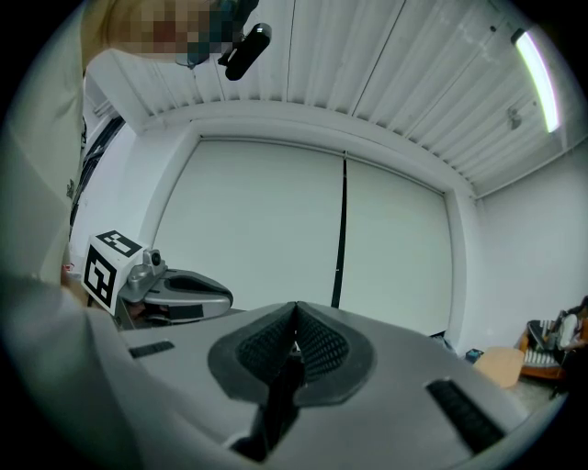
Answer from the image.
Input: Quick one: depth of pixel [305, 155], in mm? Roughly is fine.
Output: 1365
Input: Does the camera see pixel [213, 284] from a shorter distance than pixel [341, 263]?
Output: Yep
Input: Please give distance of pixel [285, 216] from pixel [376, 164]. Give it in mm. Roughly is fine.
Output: 1269
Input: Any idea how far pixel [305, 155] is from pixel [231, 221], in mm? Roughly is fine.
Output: 1015
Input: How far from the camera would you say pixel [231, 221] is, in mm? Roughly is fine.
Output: 1118
